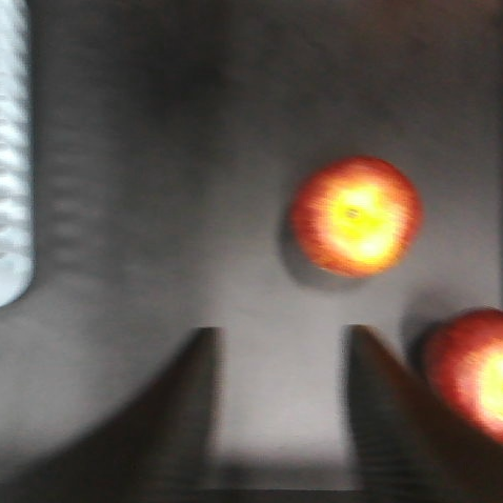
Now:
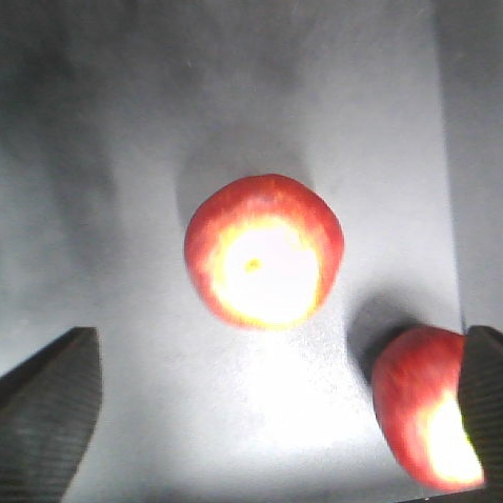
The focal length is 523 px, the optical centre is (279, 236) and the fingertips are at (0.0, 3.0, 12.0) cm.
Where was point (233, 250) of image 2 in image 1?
[342, 197]
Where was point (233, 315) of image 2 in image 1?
[328, 247]
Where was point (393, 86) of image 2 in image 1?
[463, 131]
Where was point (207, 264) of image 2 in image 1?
[320, 204]
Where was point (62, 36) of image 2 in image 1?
[223, 56]
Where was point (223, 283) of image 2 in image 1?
[329, 219]
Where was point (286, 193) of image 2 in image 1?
[387, 168]
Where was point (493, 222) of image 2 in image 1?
out of view
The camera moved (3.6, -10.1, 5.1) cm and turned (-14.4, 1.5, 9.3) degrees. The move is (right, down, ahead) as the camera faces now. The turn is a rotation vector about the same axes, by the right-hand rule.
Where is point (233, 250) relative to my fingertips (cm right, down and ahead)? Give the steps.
Match in image 1: (342, 197)
Lens distortion: small
With the camera's turn undone = (342, 197) rotated by (14.4, -1.5, -9.3) degrees = (313, 51)
Disparity in y = 51 - 250 = -199 px
Pixels from centre = 51 - 236 = -185 px
Depth = (focal length · move down - pixels from centre · move ahead) / disparity = (523 · (-10.1) - (-185) · 5.1) / (-199) = (-5282.3 - (-943.5)) / (-199) = -4338.8 / (-199) = 21.8 cm
Right of the camera = (x - centre x) · depth / focal length = (233 - 279) · 21.8 / 523 = -1.9 cm
Down from the camera = (y - centre y) · depth / focal length = (250 - 236) · 21.8 / 523 = 0.6 cm
From the fingertips = (right, down, depth) - fingertips = (-1.9, 0.6, 21.8) - (0.0, 3.0, 12.0) = (-1.9, -2.4, 9.8) cm
Between the fingers? no
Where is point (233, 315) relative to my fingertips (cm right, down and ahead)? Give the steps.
Match in image 1: (328, 247)
Lens distortion: small
With the camera's turn undone = (328, 247) rotated by (14.4, -1.5, -9.3) degrees = (306, 107)
Disparity in y = 107 - 315 = -208 px
Pixels from centre = 107 - 236 = -129 px
Depth = (focal length · move down - pixels from centre · move ahead) / disparity = (523 · (-10.1) - (-129) · 5.1) / (-208) = (-5282.3 - (-657.9)) / (-208) = -4624.4 / (-208) = 22.2 cm
Right of the camera = (x - centre x) · depth / focal length = (233 - 279) · 22.2 / 523 = -2.0 cm
Down from the camera = (y - centre y) · depth / focal length = (315 - 236) · 22.2 / 523 = 3.4 cm
From the fingertips = (right, down, depth) - fingertips = (-2.0, 3.4, 22.2) - (0.0, 3.0, 12.0) = (-2.0, 0.4, 10.2) cm
Between the fingers? no
